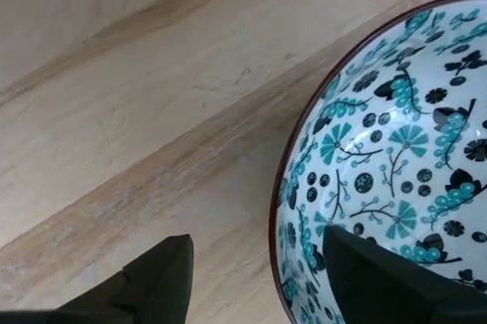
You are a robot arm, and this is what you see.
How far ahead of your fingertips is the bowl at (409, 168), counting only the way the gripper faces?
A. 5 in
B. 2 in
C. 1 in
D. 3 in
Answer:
C
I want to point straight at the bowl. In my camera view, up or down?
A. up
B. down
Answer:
A
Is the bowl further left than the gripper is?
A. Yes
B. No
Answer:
B
